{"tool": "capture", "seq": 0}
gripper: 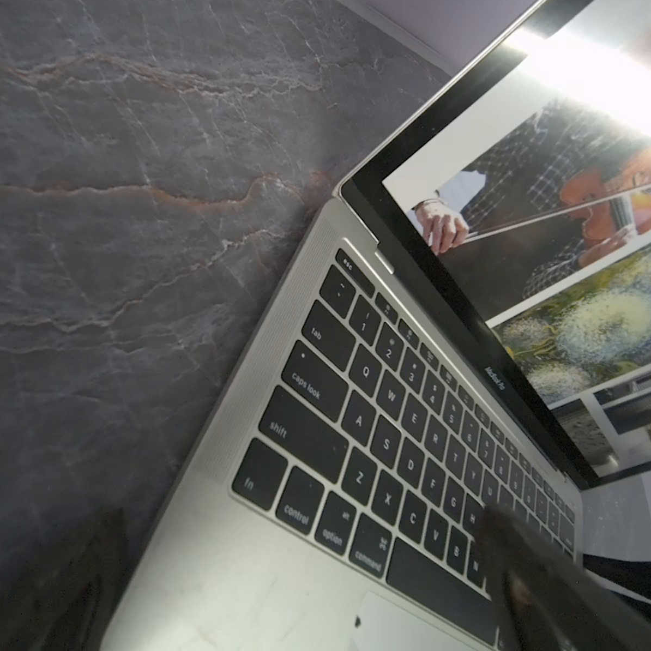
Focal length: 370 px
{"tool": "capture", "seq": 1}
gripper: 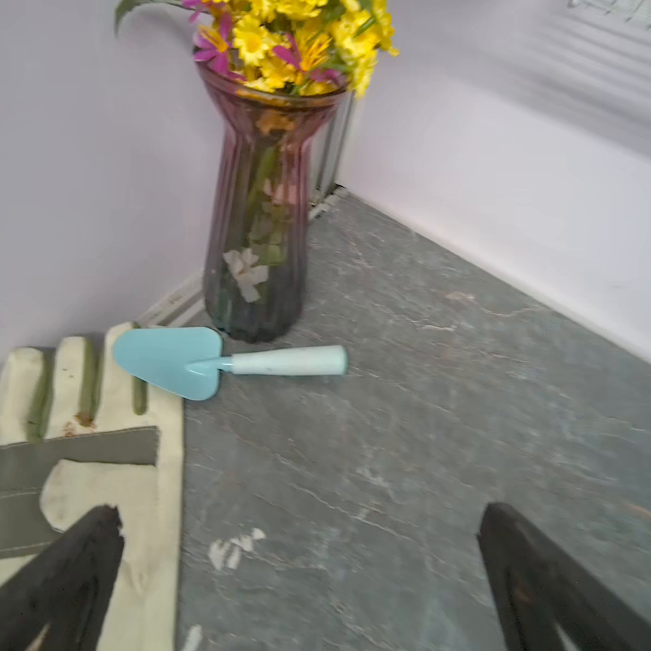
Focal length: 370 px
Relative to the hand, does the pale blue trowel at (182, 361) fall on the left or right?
Left.

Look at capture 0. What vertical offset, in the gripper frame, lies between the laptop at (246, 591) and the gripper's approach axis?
Down by 3.0cm.

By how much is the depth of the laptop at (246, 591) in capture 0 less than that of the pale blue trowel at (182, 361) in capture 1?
21.6cm.

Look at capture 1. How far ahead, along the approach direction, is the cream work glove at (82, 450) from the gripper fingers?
About 14.2cm.

